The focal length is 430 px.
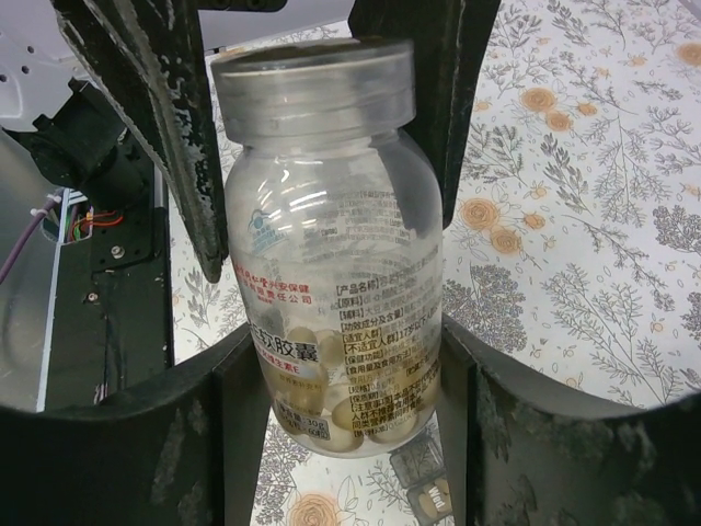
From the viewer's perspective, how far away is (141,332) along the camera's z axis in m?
0.43

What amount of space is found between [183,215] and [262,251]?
0.02 m

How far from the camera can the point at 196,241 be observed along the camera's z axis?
0.09 metres

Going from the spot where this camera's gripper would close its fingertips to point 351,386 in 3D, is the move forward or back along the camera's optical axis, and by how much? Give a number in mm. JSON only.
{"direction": "back", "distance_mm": 54}

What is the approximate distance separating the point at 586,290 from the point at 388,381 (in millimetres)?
370

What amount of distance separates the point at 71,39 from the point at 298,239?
0.259ft

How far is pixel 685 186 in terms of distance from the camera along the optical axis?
43.9 cm

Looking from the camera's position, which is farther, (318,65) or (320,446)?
(320,446)

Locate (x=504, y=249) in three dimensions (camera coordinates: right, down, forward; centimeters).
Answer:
(15.0, -1.8, 43.1)

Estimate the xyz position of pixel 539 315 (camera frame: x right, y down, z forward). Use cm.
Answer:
(17.1, 4.4, 39.6)

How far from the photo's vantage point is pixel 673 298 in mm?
389

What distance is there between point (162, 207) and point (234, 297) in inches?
6.30

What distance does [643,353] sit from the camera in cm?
37.1

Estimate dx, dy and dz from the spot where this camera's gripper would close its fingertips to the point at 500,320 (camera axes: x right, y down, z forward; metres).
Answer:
(0.137, 0.030, 0.249)

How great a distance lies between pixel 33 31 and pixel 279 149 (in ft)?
1.35

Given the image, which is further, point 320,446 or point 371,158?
point 320,446

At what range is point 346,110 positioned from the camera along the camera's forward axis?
0.240ft

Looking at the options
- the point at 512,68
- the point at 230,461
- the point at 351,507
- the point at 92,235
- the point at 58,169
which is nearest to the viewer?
the point at 230,461

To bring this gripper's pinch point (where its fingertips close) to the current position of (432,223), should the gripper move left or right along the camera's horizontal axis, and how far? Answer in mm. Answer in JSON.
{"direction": "right", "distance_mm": 18}

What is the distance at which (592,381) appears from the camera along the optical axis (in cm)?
36.5

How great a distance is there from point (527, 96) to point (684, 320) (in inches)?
11.93

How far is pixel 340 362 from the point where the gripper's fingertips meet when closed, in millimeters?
57

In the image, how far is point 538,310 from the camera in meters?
0.40

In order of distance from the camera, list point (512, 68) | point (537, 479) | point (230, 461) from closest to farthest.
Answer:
point (537, 479)
point (230, 461)
point (512, 68)

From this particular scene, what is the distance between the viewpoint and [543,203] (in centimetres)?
44.9

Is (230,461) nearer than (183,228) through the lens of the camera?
Yes

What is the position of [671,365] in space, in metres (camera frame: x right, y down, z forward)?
(0.272, 0.084, 0.364)
